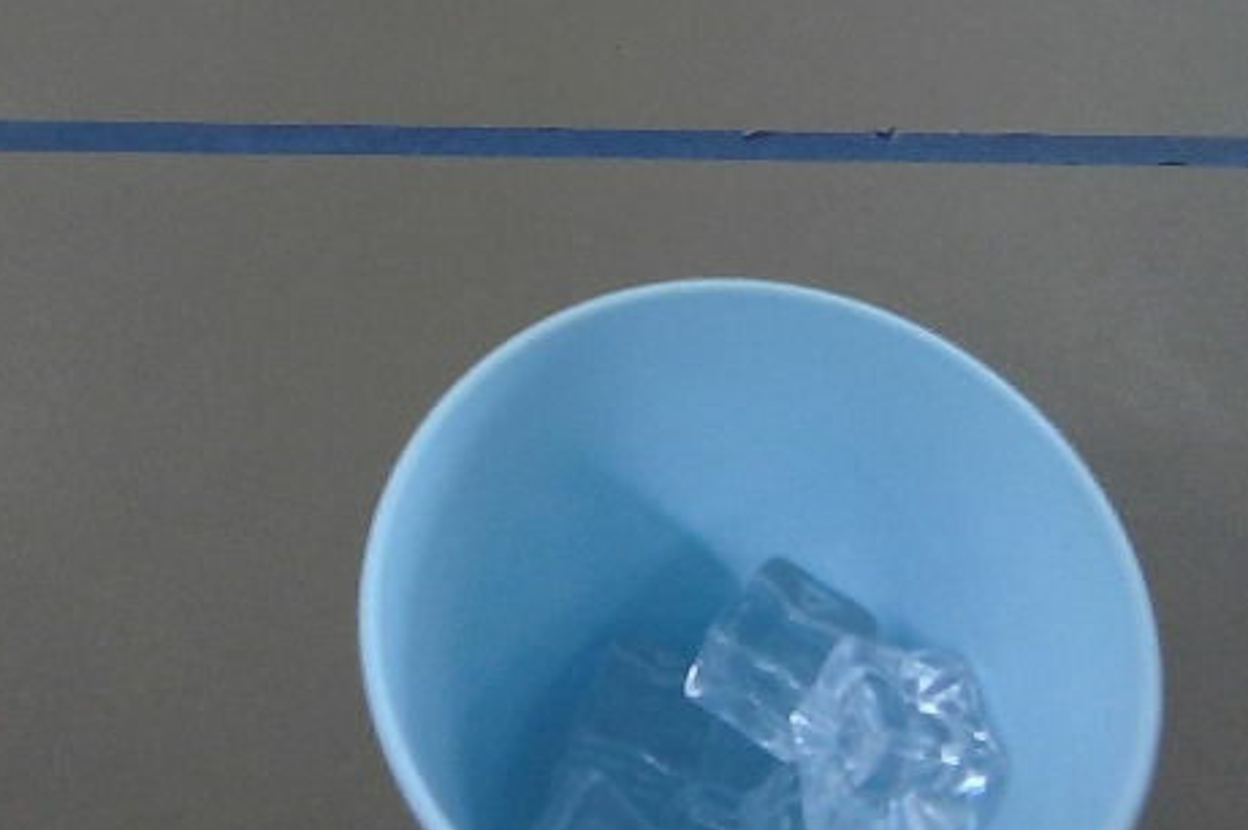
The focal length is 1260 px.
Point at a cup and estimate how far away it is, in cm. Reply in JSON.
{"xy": [679, 432], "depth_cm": 16.3}
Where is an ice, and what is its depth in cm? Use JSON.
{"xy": [763, 649], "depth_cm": 16.6}
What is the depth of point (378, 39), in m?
0.306
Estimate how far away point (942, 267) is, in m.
0.266
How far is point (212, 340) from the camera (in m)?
0.246
